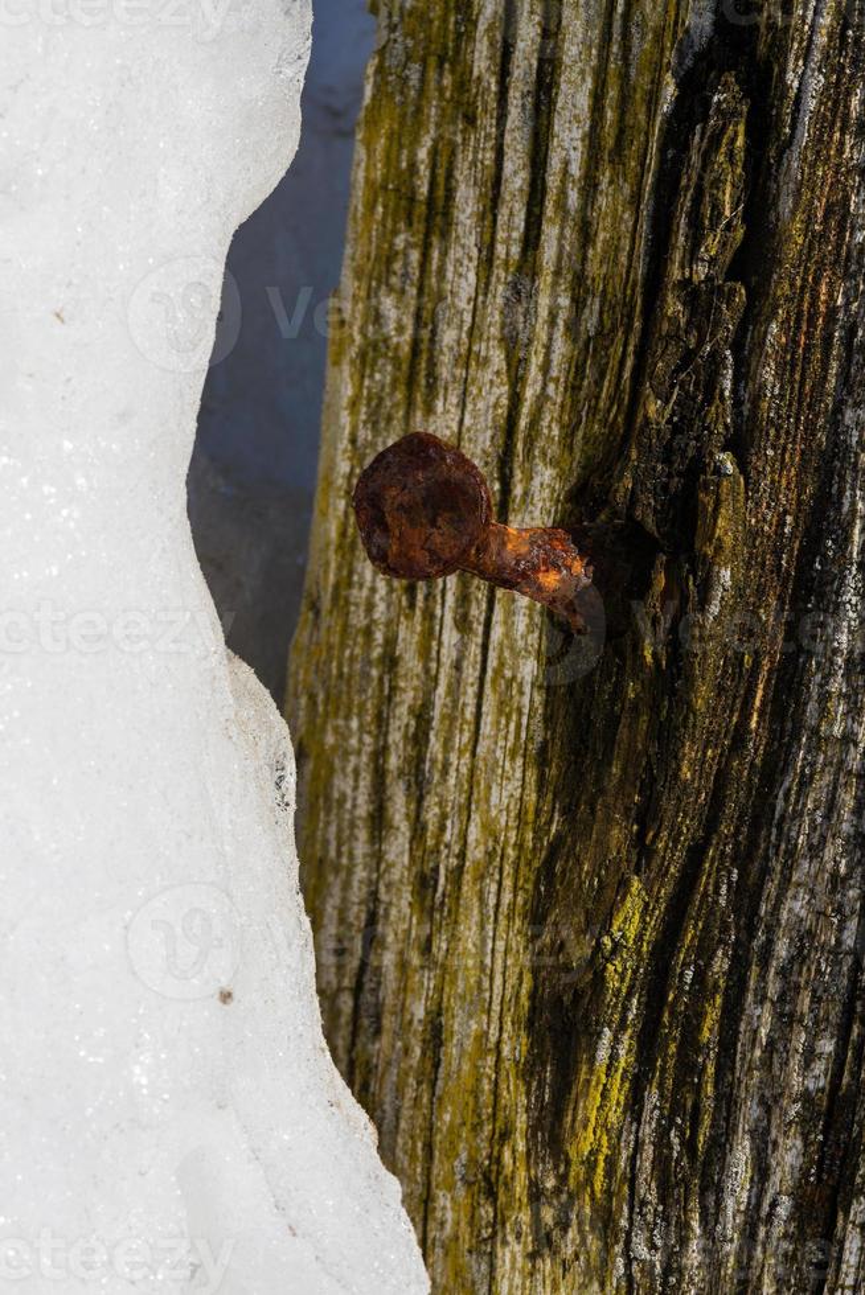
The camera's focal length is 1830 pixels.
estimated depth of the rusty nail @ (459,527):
19 centimeters
